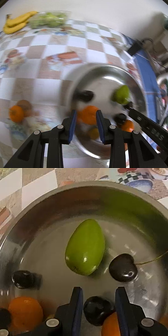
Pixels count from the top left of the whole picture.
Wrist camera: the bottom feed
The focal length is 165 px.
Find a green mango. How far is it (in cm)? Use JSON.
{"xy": [86, 251], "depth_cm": 14.9}
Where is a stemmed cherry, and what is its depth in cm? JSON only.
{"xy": [123, 268], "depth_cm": 14.9}
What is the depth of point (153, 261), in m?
0.158
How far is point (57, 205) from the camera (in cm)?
19.1
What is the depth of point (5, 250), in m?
0.190
